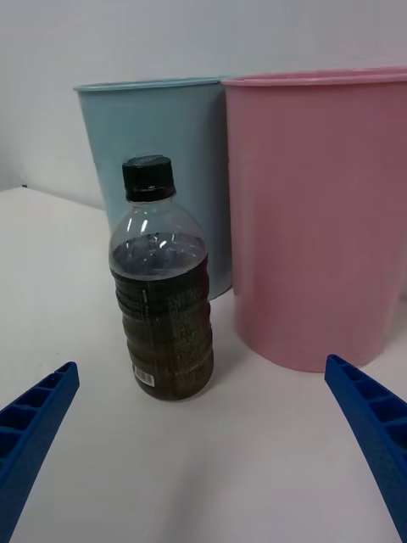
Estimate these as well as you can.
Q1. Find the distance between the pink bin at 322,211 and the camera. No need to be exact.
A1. 21 centimetres.

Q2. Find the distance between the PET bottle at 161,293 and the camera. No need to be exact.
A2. 21 centimetres.

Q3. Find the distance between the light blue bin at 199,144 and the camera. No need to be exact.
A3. 29 centimetres.

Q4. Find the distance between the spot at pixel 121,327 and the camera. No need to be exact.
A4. 35 centimetres.

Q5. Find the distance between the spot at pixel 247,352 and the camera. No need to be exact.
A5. 31 centimetres.

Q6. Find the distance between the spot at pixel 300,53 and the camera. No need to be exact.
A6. 33 centimetres.

